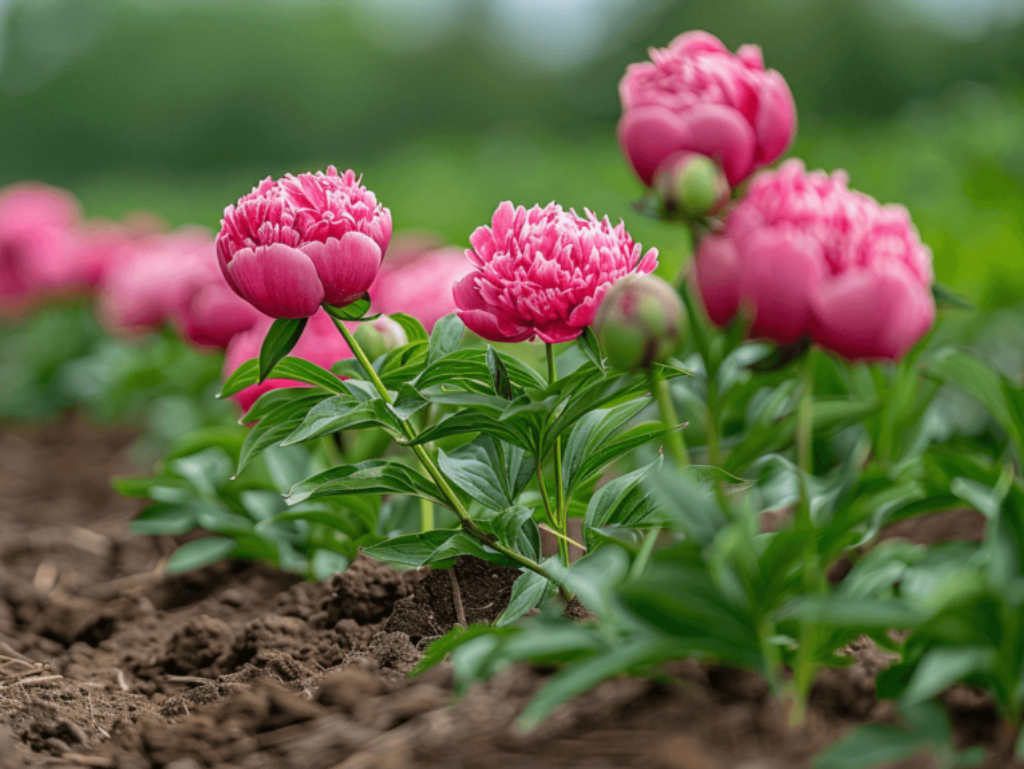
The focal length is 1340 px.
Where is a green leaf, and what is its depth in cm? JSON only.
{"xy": [593, 675], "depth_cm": 60.1}
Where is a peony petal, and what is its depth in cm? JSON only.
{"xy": [779, 283], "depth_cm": 62.6}
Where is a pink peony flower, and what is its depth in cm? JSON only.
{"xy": [819, 267], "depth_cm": 62.9}
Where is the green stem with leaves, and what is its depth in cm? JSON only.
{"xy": [810, 544], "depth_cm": 69.8}
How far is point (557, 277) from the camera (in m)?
0.72
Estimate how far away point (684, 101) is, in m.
0.68
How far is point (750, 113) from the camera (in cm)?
69.6
